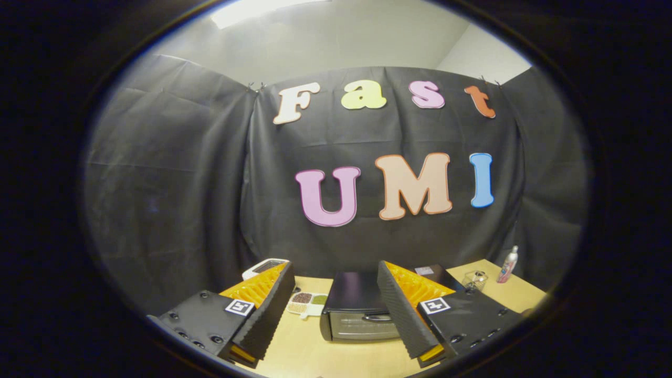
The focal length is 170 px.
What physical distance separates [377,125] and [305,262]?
2.792 ft

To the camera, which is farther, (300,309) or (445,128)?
(445,128)

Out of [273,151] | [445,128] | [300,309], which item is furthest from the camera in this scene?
[273,151]

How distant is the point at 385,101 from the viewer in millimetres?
734

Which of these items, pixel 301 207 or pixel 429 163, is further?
pixel 301 207

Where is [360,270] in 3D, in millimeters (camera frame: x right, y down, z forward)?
(102, 411, 756)

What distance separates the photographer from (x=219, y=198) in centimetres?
69.7

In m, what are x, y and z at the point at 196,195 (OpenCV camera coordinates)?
(-0.634, -0.002, 0.570)

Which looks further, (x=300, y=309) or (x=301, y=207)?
(x=301, y=207)

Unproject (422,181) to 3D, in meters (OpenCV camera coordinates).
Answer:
(0.369, -0.072, 0.702)

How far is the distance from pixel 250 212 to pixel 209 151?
0.43 meters

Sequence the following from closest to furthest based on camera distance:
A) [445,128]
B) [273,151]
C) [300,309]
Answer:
[300,309], [445,128], [273,151]

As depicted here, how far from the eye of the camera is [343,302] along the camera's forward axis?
1.067ft

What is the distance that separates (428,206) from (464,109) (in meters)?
0.68

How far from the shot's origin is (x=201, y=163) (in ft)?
1.95

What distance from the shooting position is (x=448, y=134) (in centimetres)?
67.2

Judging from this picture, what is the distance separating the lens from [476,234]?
2.151 ft

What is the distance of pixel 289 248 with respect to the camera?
81.6 centimetres

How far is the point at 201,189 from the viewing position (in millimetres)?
597

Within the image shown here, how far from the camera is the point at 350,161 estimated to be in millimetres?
759

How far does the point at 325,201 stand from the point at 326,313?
0.56 metres

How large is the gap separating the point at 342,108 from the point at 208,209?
862mm

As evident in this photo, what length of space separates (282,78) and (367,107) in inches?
27.47
